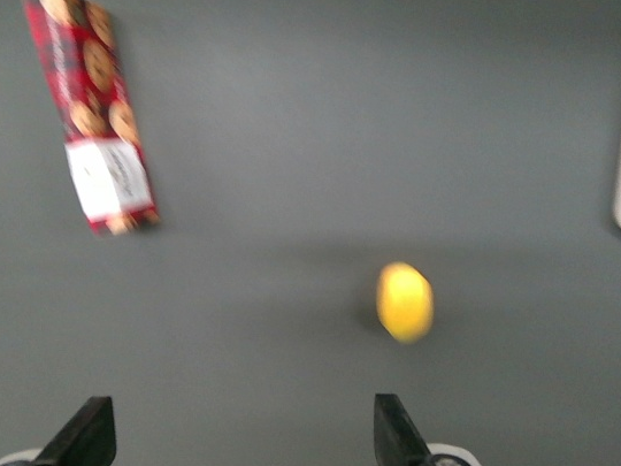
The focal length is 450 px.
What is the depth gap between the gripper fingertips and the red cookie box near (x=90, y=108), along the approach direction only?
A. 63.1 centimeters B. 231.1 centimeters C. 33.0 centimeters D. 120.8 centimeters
C. 33.0 centimeters

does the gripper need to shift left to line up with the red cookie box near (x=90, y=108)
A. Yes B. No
A. Yes

